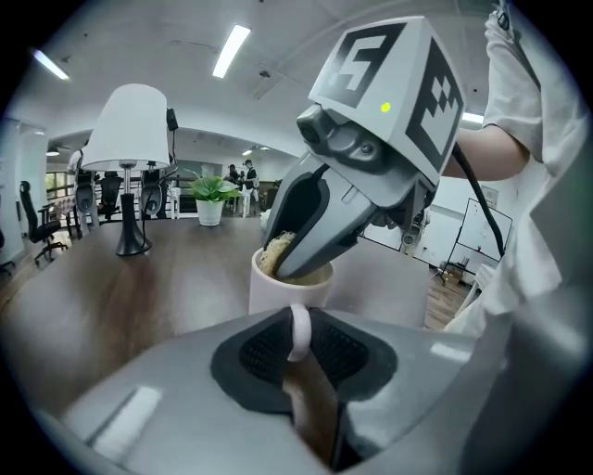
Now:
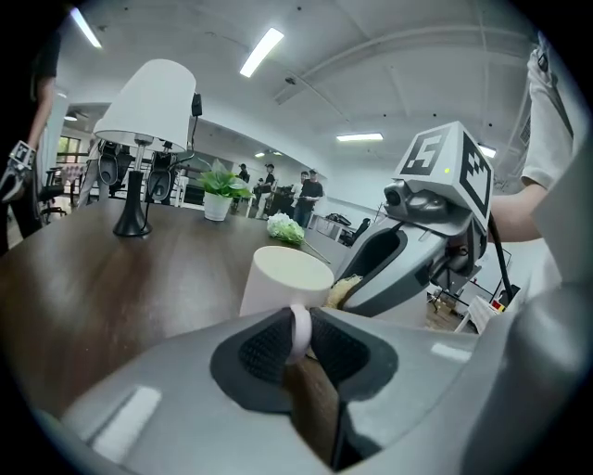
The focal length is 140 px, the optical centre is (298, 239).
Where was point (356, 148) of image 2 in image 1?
hidden
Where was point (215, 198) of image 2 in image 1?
[206, 205]
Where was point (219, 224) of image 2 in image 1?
[214, 228]
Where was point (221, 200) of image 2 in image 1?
[213, 205]
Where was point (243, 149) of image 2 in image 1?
[230, 150]
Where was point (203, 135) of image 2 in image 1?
[187, 143]
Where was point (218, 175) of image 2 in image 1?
[205, 182]
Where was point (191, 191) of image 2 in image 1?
[185, 200]
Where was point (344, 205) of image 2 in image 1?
hidden
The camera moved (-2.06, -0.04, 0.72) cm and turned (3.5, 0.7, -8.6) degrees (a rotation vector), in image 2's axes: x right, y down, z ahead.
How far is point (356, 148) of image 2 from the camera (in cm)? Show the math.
In image 1: hidden, so can't triangulate
Estimated depth ≈ 357.5 cm
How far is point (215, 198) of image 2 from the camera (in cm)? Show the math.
In image 1: (206, 205)
Lens distortion: too large to triangulate
Estimated depth ≈ 43.9 cm
